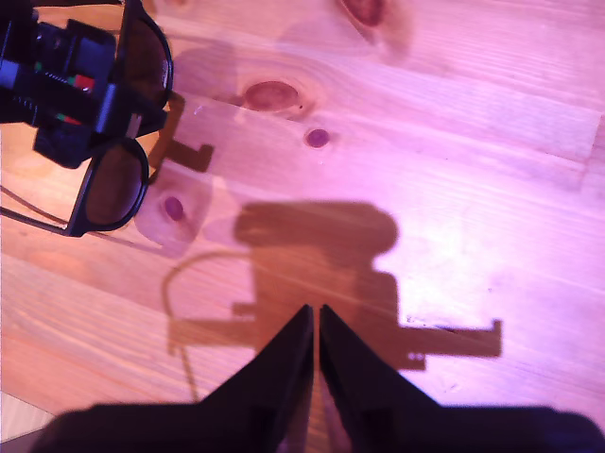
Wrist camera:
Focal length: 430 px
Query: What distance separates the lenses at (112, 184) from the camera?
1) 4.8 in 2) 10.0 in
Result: 2)
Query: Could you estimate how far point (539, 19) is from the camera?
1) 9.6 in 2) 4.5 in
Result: 1)
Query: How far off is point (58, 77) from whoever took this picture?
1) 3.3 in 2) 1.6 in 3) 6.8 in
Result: 3)
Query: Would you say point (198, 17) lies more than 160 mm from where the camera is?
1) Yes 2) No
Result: 1)
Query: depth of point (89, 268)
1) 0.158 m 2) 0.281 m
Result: 2)
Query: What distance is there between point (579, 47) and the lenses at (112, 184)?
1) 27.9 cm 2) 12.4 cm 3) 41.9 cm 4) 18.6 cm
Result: 1)
